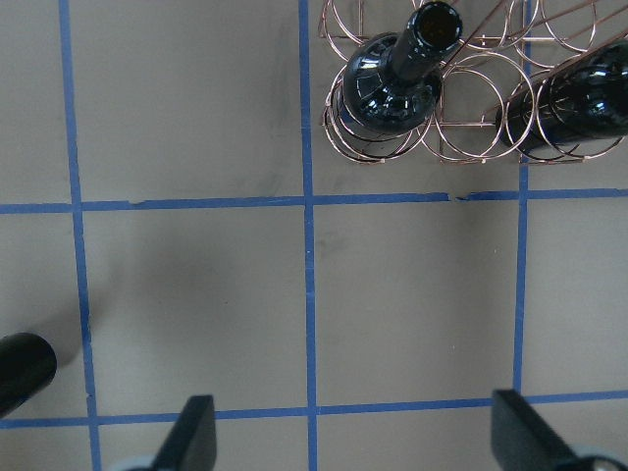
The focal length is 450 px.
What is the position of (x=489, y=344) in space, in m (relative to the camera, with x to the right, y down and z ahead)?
(0.192, 0.128, 0.515)

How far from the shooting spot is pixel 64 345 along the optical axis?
0.49m

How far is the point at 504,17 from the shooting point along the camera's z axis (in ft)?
1.56

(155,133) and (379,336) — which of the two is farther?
(379,336)

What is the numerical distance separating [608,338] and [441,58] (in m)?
0.45

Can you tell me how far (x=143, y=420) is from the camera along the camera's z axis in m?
0.51

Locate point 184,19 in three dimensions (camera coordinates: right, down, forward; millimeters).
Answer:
(-137, -217, 460)

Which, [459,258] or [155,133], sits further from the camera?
[459,258]

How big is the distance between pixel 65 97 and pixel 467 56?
0.42 metres

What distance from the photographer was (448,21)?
230 mm

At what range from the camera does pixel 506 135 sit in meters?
0.44

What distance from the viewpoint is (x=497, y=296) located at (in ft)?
1.67

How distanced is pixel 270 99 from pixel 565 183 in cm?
33.4

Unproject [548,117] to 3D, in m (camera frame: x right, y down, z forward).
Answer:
(0.190, -0.096, 0.376)

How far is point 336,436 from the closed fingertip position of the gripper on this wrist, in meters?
0.40

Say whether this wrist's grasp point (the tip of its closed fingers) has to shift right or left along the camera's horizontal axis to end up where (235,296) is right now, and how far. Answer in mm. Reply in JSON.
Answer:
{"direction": "left", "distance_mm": 102}

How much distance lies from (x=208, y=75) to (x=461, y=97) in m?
0.27

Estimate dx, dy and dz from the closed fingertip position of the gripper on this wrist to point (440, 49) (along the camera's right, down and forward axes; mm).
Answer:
(51, -154, 72)

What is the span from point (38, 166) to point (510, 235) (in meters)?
0.51

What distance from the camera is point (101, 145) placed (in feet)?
1.54

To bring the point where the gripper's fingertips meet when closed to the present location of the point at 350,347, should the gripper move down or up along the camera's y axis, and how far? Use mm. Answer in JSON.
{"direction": "down", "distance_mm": 69}

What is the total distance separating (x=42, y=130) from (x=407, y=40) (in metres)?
0.40

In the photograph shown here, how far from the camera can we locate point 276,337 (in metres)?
0.50

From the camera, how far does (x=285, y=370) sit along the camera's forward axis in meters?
0.51
